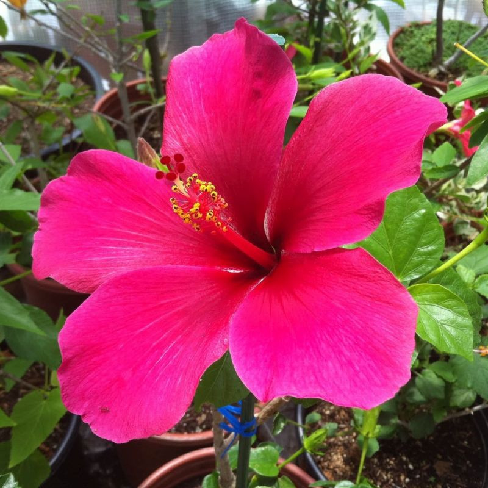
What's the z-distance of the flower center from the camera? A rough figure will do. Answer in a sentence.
In camera coordinates, the flower center has a depth of 273 mm.
